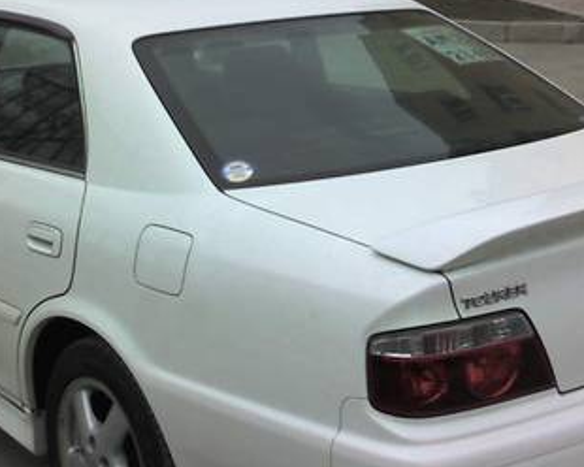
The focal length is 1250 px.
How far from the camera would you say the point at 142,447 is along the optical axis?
10.2ft

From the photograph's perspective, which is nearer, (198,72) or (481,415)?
(481,415)

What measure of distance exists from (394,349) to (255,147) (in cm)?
89

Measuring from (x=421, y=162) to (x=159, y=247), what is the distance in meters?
0.74

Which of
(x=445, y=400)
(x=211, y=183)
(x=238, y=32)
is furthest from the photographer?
(x=238, y=32)

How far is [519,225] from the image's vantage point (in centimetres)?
265

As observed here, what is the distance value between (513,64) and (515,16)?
10.3 meters

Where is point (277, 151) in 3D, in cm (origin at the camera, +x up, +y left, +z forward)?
(21, 4, 326)

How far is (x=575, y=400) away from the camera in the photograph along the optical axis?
2.71 m

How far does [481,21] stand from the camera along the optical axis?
44.7 feet

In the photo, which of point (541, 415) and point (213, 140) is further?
point (213, 140)

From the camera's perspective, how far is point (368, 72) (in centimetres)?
373

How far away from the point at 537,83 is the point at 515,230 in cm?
153

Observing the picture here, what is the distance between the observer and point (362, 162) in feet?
10.7

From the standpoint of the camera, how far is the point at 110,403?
10.9 ft

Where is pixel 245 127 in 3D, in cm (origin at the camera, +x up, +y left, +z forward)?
(28, 12, 332)

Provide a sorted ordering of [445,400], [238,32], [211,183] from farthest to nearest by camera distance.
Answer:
1. [238,32]
2. [211,183]
3. [445,400]

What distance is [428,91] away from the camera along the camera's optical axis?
147 inches

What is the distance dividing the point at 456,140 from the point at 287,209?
0.73m

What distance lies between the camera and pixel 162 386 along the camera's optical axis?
2970 millimetres

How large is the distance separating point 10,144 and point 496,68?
155cm

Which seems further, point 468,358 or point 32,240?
point 32,240

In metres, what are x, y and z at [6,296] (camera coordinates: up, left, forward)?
(-0.18, 0.81, 3.56)
